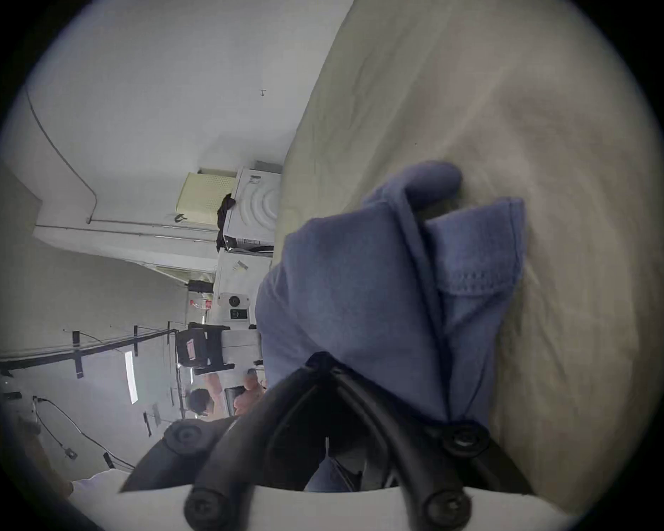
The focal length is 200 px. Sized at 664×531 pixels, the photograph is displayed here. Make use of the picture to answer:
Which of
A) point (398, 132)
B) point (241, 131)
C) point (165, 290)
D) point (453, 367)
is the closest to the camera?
point (453, 367)

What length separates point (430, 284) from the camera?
0.223ft

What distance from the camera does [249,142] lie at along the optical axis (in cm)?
116.4

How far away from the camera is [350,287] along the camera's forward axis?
0.078m

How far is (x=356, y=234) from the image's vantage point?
0.080m

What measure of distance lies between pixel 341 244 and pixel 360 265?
0.040 feet

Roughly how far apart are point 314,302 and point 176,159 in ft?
6.305

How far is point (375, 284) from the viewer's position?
2.90 inches

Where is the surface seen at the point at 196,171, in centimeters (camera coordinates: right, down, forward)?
(-120.2, -83.7, 139.3)

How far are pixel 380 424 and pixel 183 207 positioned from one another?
5.677 feet

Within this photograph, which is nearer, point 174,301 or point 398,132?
point 398,132

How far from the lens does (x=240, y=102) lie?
826 mm

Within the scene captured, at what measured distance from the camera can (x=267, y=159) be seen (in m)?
1.353

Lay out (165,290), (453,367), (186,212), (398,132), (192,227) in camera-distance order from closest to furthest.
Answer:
(453,367) < (398,132) < (186,212) < (192,227) < (165,290)

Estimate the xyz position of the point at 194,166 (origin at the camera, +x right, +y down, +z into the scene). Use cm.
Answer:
(-117.4, -85.1, 131.7)

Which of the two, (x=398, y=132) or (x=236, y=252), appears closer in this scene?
(x=398, y=132)

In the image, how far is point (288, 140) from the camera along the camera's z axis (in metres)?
1.169

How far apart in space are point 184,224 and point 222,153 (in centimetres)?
102.4

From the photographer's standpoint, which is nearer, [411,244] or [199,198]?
[411,244]

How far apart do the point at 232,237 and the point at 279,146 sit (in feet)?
2.329

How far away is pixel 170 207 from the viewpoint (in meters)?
1.723

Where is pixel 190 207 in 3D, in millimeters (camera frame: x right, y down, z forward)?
(-1083, -445, 1261)

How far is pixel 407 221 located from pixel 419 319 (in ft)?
0.122
